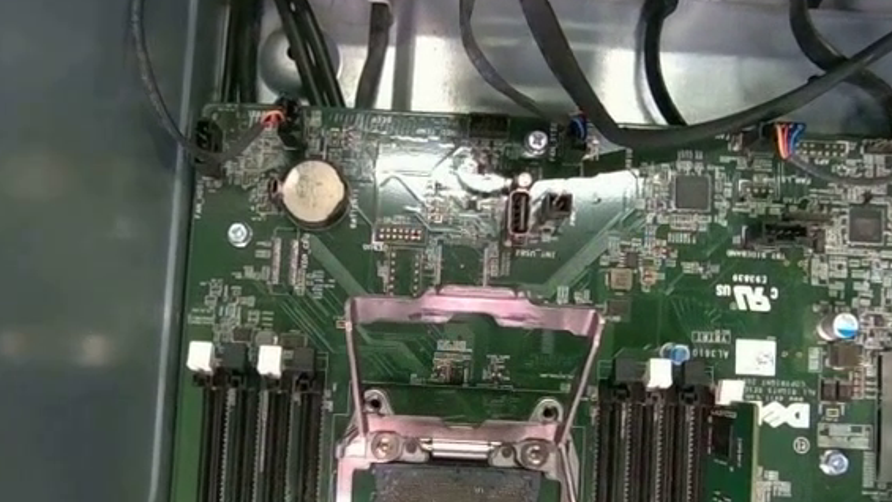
Suppose the coin battery at column 313, row 191 was accidentally set down in the socket's spot. To return it, should it go right or left in this view? Left
Sliding the socket toward the coin battery at column 313, row 191? Push it right or left, as the camera sees it? Left
Reading the image line by line, starting at the top like a page of text, which of the coin battery at column 313, row 191 or the socket comes later? The socket
Working up from the photo's lower edge, would the coin battery at column 313, row 191 be met later than the socket? Yes
